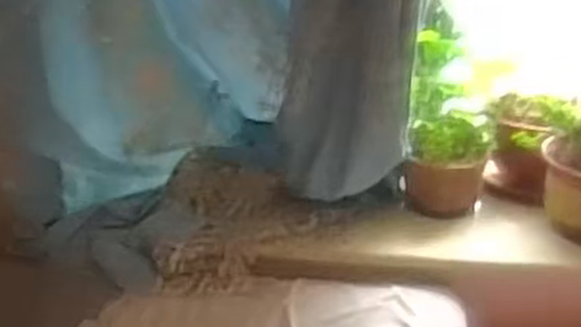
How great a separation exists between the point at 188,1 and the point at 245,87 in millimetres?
212

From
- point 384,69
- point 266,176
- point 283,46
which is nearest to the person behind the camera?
point 384,69

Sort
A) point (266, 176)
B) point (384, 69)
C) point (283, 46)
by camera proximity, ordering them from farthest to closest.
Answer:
1. point (266, 176)
2. point (283, 46)
3. point (384, 69)

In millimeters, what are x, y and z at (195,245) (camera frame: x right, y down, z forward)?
(-175, 151, 1688)

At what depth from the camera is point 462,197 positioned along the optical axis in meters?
1.807

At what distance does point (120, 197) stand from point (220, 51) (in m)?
0.336

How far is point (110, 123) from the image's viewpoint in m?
1.713

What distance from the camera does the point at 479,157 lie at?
5.845 feet

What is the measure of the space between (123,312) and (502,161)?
31.74 inches

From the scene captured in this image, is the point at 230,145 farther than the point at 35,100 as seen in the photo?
Yes

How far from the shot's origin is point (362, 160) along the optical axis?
154.4 centimetres

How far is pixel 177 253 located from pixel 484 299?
604 mm

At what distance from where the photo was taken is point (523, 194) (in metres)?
1.835

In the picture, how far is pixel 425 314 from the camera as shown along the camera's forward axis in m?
1.614

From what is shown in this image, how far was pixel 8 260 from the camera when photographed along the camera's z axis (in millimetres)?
1647

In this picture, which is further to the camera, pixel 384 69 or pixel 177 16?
pixel 177 16

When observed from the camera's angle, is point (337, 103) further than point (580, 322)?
No

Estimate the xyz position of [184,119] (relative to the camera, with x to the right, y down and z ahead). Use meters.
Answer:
(-0.210, -0.086, 1.825)

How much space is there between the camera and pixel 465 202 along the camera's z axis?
71.18 inches

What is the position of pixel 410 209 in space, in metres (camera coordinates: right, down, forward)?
(0.244, 0.094, 1.839)

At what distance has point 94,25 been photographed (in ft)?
5.185

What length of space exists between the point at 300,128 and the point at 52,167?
45.9cm

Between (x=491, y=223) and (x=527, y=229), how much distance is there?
7.4 centimetres
